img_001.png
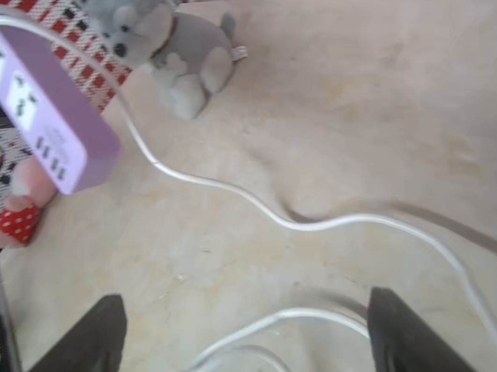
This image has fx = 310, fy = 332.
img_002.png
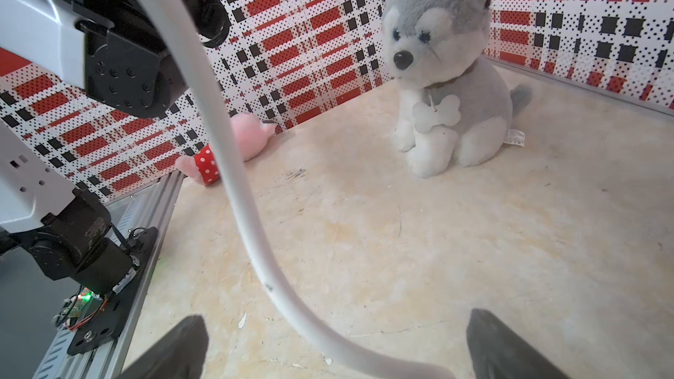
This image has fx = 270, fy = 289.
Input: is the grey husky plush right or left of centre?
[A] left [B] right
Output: B
